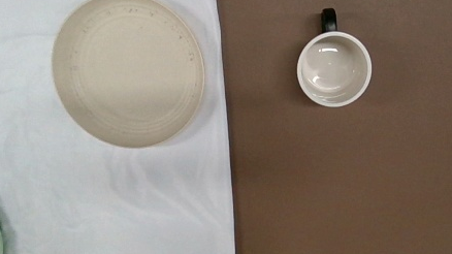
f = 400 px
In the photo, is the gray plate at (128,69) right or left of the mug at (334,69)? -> left
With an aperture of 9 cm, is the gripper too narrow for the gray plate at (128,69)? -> yes
